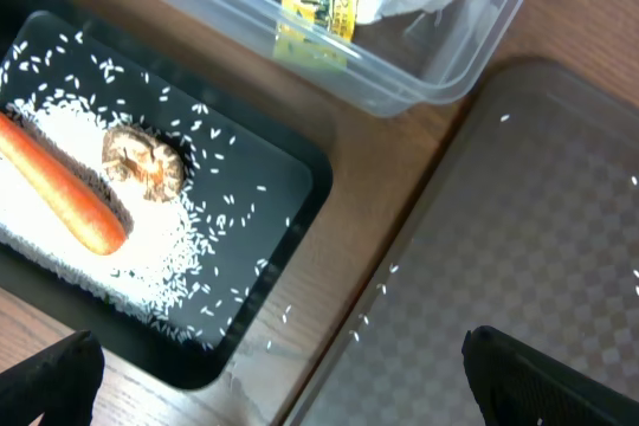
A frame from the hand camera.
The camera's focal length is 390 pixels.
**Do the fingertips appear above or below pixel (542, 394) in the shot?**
Above.

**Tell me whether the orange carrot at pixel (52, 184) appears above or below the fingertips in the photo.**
Above.

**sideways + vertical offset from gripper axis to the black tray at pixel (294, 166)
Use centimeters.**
Right by 0.7 cm; down by 2.3 cm.

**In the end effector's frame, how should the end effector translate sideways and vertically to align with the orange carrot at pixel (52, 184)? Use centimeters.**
Left by 15.9 cm; down by 2.5 cm.

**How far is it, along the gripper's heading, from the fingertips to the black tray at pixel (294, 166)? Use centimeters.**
20.4 cm.

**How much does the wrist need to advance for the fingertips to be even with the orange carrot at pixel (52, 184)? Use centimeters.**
17.3 cm.

